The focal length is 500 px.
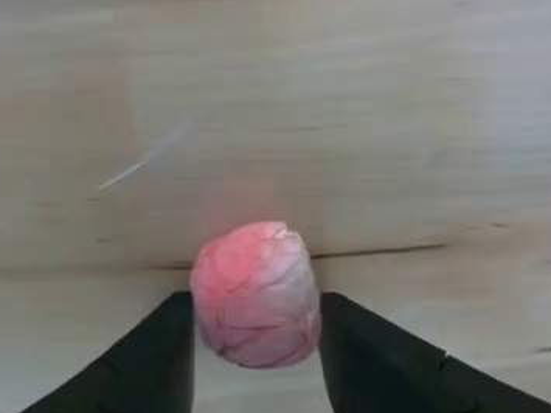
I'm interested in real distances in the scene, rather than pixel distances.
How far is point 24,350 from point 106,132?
54 mm

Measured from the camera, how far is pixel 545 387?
0.461 ft

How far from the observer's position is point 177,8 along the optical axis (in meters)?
0.080

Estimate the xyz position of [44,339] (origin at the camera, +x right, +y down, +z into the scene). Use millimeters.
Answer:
(-50, 29, 104)

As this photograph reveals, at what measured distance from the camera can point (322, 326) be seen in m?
0.101

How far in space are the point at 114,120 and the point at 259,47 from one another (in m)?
0.028

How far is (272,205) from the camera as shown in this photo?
0.100m

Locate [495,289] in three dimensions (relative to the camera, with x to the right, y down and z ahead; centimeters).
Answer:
(5.0, 1.9, 12.1)

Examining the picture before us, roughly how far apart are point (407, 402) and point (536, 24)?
0.222ft

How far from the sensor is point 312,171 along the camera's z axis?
0.321ft

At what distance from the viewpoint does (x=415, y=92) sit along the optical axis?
94 mm

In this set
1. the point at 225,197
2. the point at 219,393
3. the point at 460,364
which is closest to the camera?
the point at 460,364

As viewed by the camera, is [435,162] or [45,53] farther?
[435,162]

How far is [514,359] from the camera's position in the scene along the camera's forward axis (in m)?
0.133

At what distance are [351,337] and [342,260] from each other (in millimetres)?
24

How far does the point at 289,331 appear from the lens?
0.091 m

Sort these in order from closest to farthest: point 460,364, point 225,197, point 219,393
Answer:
point 460,364, point 225,197, point 219,393

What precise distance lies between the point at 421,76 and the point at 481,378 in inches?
2.02

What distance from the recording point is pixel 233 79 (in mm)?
87

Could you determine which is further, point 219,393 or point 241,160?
point 219,393

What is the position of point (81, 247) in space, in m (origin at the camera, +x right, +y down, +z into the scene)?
(-0.038, 0.008, 0.096)

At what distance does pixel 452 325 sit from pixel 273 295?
55mm

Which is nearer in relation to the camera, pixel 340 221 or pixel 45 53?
pixel 45 53
